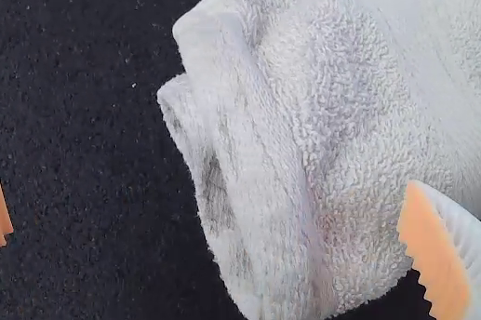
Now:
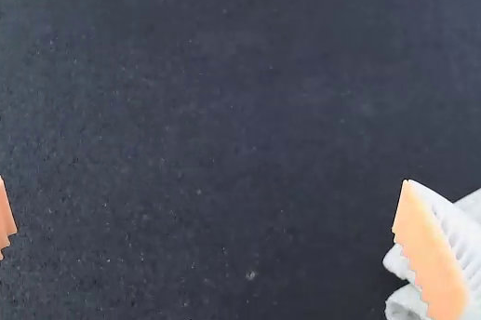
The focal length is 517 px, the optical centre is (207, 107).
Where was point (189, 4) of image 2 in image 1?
out of view
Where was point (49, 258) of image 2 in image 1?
out of view
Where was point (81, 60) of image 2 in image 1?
out of view
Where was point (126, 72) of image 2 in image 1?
out of view
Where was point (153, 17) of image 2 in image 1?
out of view
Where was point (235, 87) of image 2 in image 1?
out of view
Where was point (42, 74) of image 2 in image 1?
out of view
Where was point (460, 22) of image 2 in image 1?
out of view
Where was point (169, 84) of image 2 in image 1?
out of view
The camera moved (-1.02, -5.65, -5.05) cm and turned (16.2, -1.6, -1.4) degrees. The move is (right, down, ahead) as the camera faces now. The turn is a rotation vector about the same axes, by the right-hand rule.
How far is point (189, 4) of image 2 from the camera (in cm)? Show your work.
In image 1: out of view, so can't triangulate
Depth by eye: about 31.0 cm
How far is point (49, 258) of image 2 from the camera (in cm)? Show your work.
In image 1: out of view, so can't triangulate
Depth by eye: about 21.7 cm
